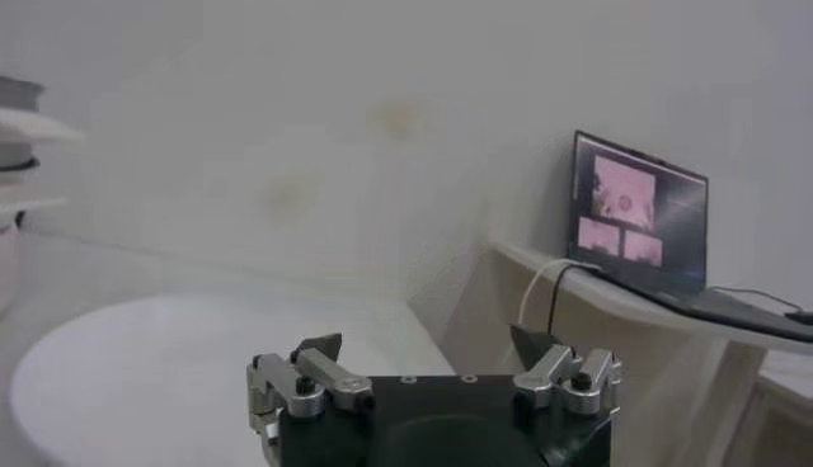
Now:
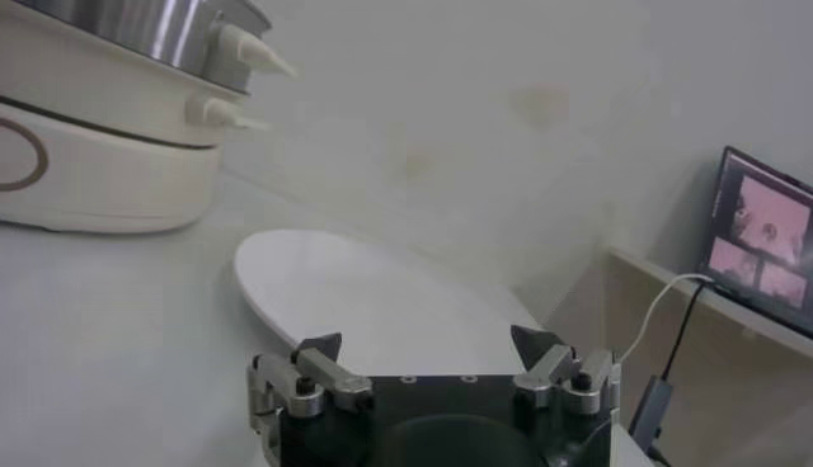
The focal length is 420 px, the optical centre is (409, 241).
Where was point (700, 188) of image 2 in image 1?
[561, 172]
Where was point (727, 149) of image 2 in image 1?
[577, 133]
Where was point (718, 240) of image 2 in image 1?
[582, 219]
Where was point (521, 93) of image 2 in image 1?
[372, 109]
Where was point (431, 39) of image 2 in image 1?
[267, 69]
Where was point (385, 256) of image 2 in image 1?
[244, 309]
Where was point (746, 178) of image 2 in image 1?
[597, 157]
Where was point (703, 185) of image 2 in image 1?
[563, 169]
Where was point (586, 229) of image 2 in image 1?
[465, 230]
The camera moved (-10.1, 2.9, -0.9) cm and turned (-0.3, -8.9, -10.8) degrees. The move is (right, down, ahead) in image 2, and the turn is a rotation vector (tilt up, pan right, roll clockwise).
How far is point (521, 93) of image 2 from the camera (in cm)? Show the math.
Same point in image 1: (372, 109)
Lens distortion: small
With the camera's turn undone = (372, 109) rotated by (0.3, 8.9, 10.8) degrees = (463, 108)
Shift in x = 463 - 521 = -58 px
Pixels from centre = 463 - 409 = 54 px
Depth = (focal length * move right - pixels from centre * move ahead) / shift = (420 * (-10.1) - 54 * (-0.9)) / (-58) = (-4242 - (-48.6)) / (-58) = -4193.4 / (-58) = 72.3 cm
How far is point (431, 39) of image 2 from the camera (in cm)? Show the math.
Same point in image 1: (267, 69)
Lens distortion: small
With the camera's turn undone = (267, 69) rotated by (0.3, 8.9, 10.8) degrees = (369, 55)
Shift in x = 369 - 431 = -62 px
Pixels from centre = 369 - 409 = -40 px
Depth = (focal length * move right - pixels from centre * move ahead) / shift = (420 * (-10.1) - (-40) * (-0.9)) / (-62) = (-4242 - 36) / (-62) = -4278 / (-62) = 69.0 cm
